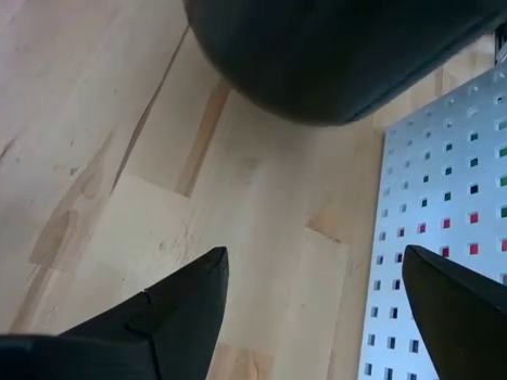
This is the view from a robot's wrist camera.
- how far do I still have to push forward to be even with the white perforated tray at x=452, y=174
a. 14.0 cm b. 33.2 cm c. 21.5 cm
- a
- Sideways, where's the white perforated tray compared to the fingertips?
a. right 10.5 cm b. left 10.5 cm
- a
